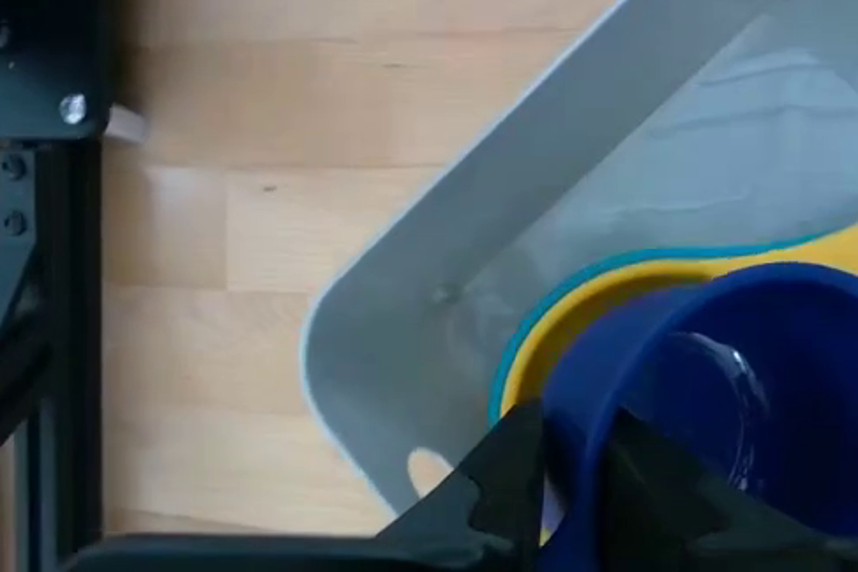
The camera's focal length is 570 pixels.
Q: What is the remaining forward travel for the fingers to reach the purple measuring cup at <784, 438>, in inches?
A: I'd say 1.2 in.
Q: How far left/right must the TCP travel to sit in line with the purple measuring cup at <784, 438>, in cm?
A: For the purple measuring cup at <784, 438>: 6.2 cm right.
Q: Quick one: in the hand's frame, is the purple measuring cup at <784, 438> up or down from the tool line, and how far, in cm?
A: The up/down move of the end effector in its own frame that lines it up with the purple measuring cup at <784, 438> is 2.4 cm down.
